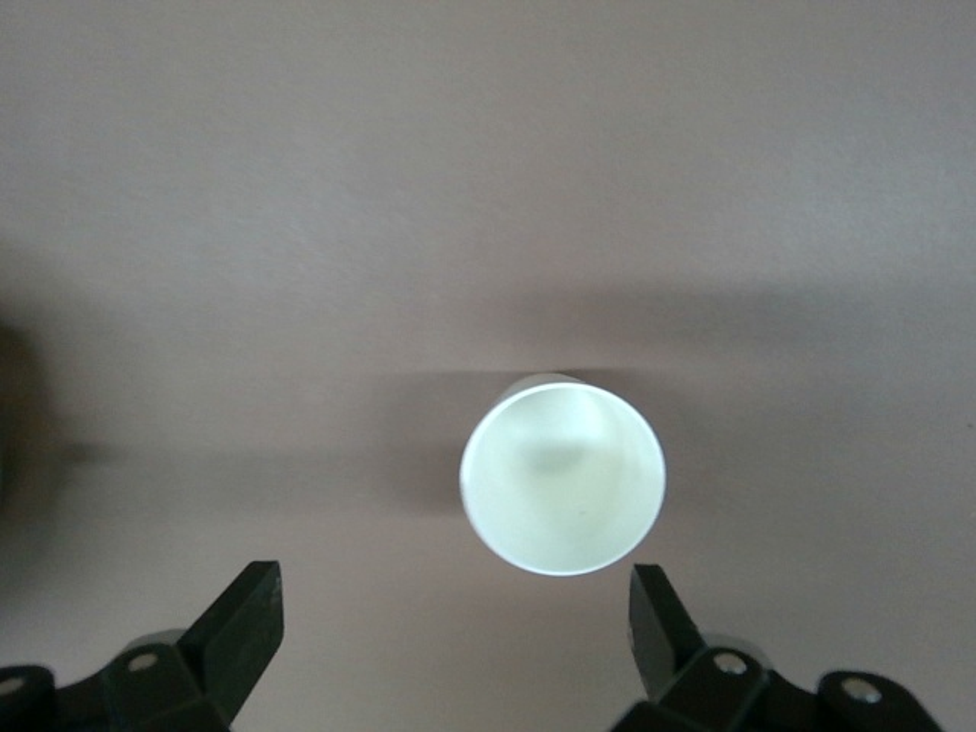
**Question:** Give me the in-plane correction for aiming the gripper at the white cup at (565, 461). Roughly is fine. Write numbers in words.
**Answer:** Right forty-seven millimetres; up four millimetres

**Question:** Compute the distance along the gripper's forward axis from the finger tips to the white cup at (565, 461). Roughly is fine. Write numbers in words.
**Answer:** One hundred forty-four millimetres

